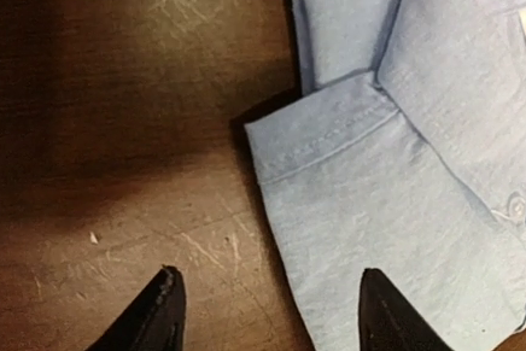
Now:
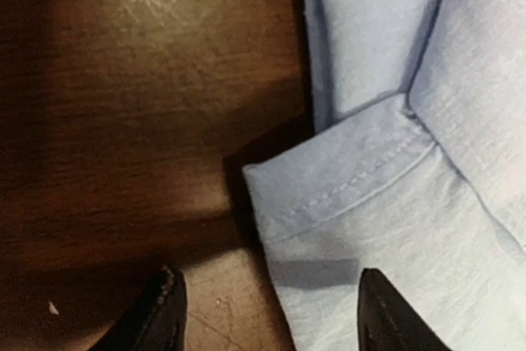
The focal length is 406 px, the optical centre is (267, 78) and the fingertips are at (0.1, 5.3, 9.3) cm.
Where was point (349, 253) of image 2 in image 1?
[328, 195]
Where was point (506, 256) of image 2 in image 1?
[479, 220]
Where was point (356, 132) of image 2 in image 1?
[331, 98]
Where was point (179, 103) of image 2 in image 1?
[197, 75]
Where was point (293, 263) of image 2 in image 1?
[284, 202]
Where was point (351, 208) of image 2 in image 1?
[327, 156]
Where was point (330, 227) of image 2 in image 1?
[311, 172]
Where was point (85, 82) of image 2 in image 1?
[129, 58]
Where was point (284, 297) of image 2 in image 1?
[278, 235]
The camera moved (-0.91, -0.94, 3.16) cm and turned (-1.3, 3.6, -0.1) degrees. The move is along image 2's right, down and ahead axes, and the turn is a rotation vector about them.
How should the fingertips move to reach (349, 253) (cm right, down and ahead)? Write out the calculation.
Match in image 1: (328, 195)
Lens distortion: too large to triangulate
Depth by eye ≈ 9.6 cm
Right of the camera ≈ 2.1 cm
Down from the camera ≈ 4.5 cm
From the fingertips = (right, down, depth) - fingertips = (2.1, 4.5, 9.6) - (0.1, 5.3, 9.3) = (2.0, -0.8, 0.3) cm
If I closed now, would that point be between the fingertips? maybe
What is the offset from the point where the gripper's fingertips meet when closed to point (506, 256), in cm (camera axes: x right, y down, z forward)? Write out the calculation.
Match in image 1: (479, 220)
Lens distortion: too large to triangulate
Depth by eye ≈ 12.6 cm
Right of the camera ≈ 9.1 cm
Down from the camera ≈ 6.7 cm
From the fingertips = (right, down, depth) - fingertips = (9.1, 6.7, 12.6) - (0.1, 5.3, 9.3) = (9.0, 1.4, 3.3) cm
If I closed now, would that point be between the fingertips? no
